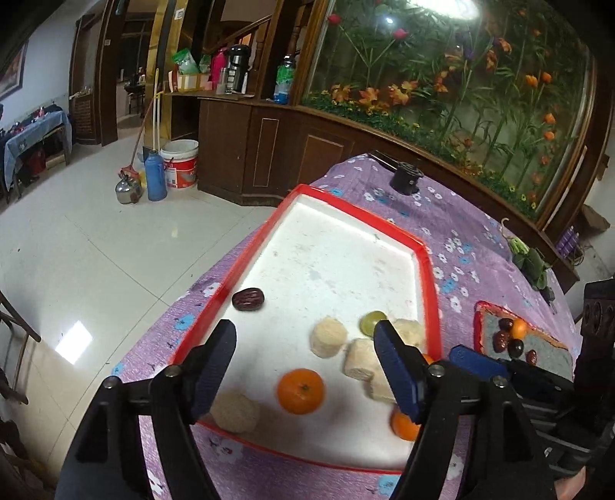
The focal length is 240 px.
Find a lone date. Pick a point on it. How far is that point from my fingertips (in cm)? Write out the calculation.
Where the fingertips would meet: at (304, 321), depth ~ 13.1 cm
Lone date: at (248, 299), depth ~ 19.0 cm
Ahead = object depth - fingertip depth = 19.0 - 13.1 = 5.9 cm
Right of the fingertips ~ -4.6 cm
Down from the fingertips ~ -0.2 cm
Total distance = sqrt(ahead**2 + right**2 + down**2) = sqrt(5.9**2 + (-4.6)**2 + (-0.2)**2) = 7.5 cm
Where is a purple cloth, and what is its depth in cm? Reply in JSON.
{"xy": [454, 239], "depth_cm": 41.4}
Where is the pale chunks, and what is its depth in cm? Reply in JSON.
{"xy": [329, 337], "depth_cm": 17.2}
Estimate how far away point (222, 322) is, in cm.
10.8
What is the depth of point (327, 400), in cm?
15.9
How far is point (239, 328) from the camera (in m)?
0.183
